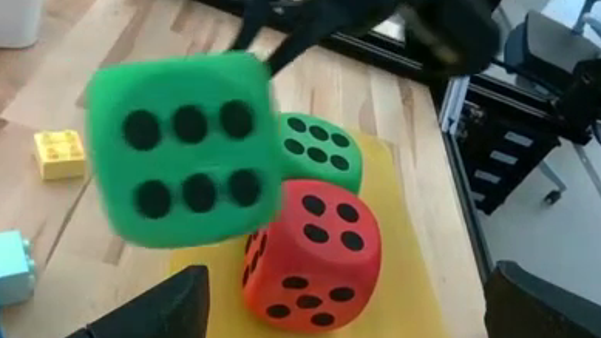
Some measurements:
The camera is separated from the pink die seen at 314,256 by three hundred ten millimetres.
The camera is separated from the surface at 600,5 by two thousand two hundred eighty-eight millimetres.
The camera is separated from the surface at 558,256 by two thousand eighty-nine millimetres.
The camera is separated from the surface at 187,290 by ninety millimetres.
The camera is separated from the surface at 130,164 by two hundred six millimetres.
